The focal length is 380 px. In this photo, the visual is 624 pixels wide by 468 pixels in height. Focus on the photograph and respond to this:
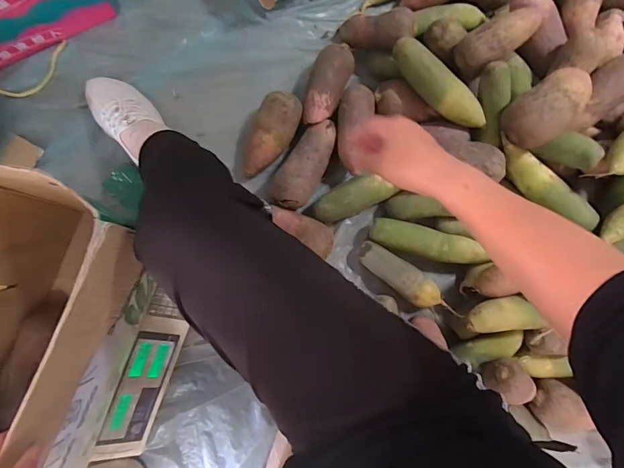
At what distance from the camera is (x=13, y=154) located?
63.7 cm

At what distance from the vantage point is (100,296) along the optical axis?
13.83 inches

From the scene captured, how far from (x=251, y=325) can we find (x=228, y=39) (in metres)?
0.588

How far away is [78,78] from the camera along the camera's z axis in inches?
26.82

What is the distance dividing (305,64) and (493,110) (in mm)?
349

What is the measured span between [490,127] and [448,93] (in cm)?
9.7

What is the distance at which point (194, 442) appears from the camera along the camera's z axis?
0.658 metres

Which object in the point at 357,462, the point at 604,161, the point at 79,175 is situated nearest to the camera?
the point at 357,462

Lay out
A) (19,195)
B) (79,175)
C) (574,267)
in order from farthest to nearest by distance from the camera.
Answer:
(79,175)
(19,195)
(574,267)

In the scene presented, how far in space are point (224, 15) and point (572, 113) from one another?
638mm

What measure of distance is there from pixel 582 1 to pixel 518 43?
0.162 meters

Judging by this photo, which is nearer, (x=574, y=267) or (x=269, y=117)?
(x=574, y=267)

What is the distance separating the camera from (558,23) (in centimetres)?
67.4

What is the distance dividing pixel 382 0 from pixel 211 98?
38.8 cm

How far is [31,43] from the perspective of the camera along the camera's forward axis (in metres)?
0.656

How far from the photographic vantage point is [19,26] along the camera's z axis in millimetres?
623

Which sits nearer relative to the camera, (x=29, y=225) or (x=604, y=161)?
(x=29, y=225)

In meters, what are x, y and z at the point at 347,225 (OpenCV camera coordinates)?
(0.067, -0.016, 0.715)

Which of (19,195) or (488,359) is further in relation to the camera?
(488,359)

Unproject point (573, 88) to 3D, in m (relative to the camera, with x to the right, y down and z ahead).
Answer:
(0.410, -0.228, 0.595)

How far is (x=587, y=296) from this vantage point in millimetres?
266

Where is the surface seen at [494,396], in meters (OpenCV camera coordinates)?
(0.189, 0.169, 0.393)

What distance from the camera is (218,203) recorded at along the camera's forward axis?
0.341 meters
